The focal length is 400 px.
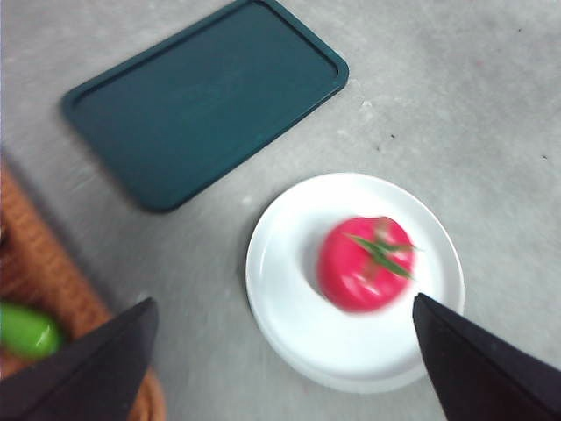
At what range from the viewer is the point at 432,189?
401 millimetres

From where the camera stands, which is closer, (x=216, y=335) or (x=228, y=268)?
(x=216, y=335)

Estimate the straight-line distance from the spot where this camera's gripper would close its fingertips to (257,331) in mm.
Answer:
219

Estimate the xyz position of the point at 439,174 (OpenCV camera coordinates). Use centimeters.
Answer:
(15.7, -3.8, 41.0)

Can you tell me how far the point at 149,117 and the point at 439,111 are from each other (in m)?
0.309

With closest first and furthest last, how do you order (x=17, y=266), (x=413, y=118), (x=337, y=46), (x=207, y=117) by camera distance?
(x=17, y=266)
(x=207, y=117)
(x=413, y=118)
(x=337, y=46)

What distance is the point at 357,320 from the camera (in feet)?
1.109

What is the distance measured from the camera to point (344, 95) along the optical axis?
438 mm

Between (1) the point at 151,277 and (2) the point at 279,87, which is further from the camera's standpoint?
(2) the point at 279,87

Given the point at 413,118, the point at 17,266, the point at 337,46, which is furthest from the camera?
the point at 337,46

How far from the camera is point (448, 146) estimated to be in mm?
425

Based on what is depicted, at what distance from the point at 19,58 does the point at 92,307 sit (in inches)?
11.97

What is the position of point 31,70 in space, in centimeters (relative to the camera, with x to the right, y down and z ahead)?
(-26.1, -14.3, 40.6)

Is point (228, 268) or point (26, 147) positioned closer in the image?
point (228, 268)

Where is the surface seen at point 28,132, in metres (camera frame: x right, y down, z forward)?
(-0.245, -0.075, 0.378)

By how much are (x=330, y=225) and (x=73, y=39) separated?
338 mm

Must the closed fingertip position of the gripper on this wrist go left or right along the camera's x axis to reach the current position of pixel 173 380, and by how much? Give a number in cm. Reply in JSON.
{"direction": "left", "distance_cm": 8.9}

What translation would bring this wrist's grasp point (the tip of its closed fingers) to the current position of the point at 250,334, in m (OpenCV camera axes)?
(-0.031, 0.072, 0.204)

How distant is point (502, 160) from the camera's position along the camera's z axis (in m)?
0.426

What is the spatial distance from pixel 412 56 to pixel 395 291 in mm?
305

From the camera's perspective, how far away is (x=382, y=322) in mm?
340

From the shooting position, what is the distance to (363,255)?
0.298 metres

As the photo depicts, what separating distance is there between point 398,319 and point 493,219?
148 millimetres

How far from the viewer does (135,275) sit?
1.102ft

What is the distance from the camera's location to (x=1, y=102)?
0.388m

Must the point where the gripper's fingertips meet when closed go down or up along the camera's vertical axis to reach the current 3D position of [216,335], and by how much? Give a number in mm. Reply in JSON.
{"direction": "down", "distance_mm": 72}

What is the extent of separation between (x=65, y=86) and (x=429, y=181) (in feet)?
1.248
